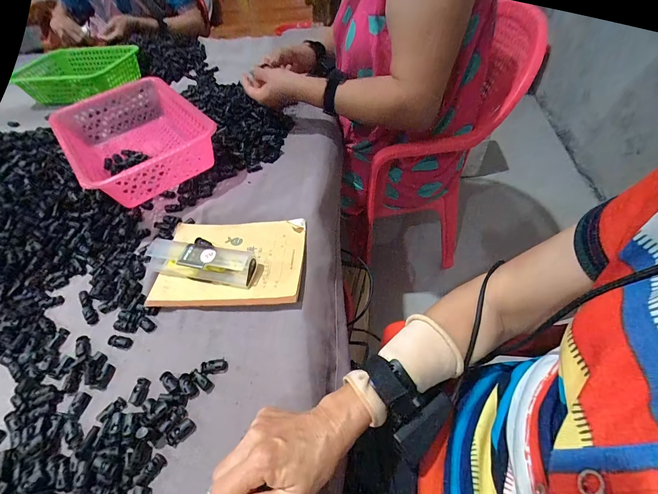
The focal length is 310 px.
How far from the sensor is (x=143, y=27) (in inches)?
37.41

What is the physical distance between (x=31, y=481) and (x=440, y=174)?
0.812 metres

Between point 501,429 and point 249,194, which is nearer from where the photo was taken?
point 501,429

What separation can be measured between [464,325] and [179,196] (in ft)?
1.571

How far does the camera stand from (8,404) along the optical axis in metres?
0.358

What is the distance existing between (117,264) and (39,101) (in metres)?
0.687

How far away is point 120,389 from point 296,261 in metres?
0.257

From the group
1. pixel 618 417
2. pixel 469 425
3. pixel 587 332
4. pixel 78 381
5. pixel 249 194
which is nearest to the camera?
pixel 618 417

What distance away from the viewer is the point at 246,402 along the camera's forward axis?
0.342 m

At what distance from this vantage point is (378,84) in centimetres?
57.0

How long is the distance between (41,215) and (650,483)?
0.724 m

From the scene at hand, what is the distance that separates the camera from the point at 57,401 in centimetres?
35.2

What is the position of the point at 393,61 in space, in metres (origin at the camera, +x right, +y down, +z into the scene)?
(0.110, -0.316, 0.531)

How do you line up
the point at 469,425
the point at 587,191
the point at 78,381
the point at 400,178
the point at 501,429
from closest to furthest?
the point at 501,429, the point at 469,425, the point at 78,381, the point at 400,178, the point at 587,191

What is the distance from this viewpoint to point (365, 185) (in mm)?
729

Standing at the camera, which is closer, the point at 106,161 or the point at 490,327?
the point at 490,327

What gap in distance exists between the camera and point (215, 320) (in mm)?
407

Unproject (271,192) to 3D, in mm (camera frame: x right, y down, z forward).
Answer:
(-98, -92, 524)

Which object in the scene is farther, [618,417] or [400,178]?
[400,178]

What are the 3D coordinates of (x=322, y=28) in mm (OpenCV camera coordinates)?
(-24, -833, 1186)

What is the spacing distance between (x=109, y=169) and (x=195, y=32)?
0.716 meters

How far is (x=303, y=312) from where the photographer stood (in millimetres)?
400

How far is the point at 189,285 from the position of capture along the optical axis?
0.430 meters
